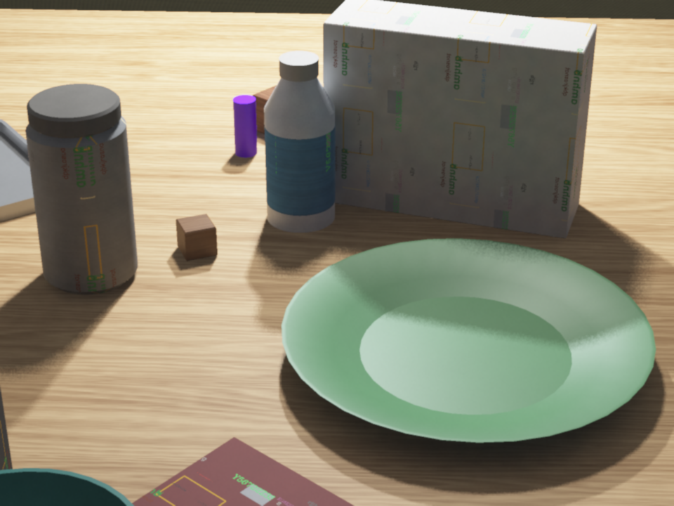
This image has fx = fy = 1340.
> Along the viewing direction, how far away is the block at (196,237), in centimeters? Return JSON.
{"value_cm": 100.8}
> what is distance between the box at (459,113) and the block at (196,237)
Report lengths in centimeters. Return JSON.
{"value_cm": 22.1}
> distance from camera to the bottle at (300,147), in centimeters? Return JSON.
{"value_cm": 101.9}
> Give me the direct distance from the bottle at (300,147) to the plate at (468,340). Report lengths in centimeters. Return JSON.
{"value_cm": 21.0}
> how far is it point (529,363) to point (351,57)
Report lengths in centimeters. Return JSON.
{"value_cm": 28.9}
> Point (408,211) vs point (100,201): is the first one nearer the camera? Return JSON.
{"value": false}
> Compute the depth of the plate at (468,340) in camera coordinates. Report lengths in centimeters. Return JSON.
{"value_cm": 91.4}
> Which of point (517,7) and point (533,353) is the camera farther from? Return JSON.
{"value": "point (517,7)"}
